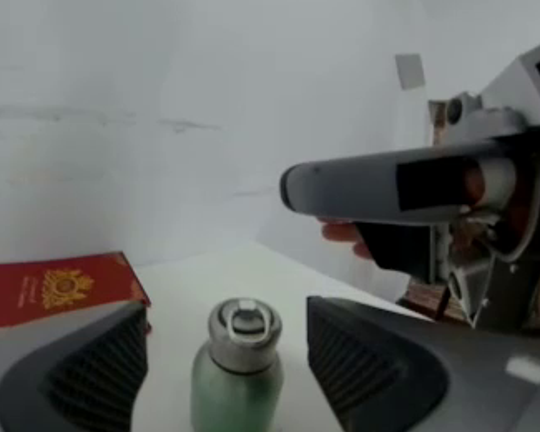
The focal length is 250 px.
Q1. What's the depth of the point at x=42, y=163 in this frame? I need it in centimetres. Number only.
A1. 27.8

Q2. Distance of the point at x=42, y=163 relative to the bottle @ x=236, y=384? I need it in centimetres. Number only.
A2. 39.2

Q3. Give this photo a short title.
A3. Gripper Approaching a Green Bottle

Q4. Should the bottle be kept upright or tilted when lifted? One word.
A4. Upright

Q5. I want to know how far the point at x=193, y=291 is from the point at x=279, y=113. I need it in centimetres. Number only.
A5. 48.4

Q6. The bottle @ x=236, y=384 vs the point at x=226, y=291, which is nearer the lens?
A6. bottle @ x=236, y=384

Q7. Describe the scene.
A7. A green bottle with a metallic, looped lid stands on a white surface between two dark gripper fingers. To the left lies a red item with a gold emblem, and a pale wall rises behind. On the right is a grey and black mechanical device, with part of a person's hand visible behind it.

